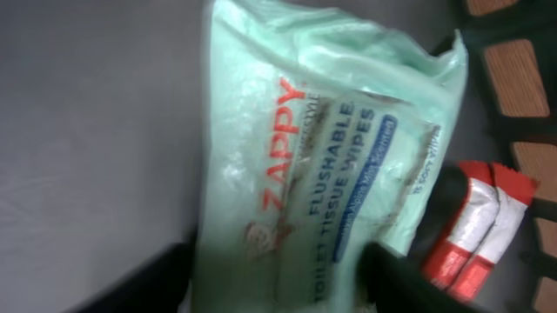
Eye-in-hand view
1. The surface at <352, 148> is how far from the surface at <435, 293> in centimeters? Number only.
4.1
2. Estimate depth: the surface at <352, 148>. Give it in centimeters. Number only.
8.2
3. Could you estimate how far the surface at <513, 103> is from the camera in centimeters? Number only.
9.2
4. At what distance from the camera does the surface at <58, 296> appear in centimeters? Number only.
9.1
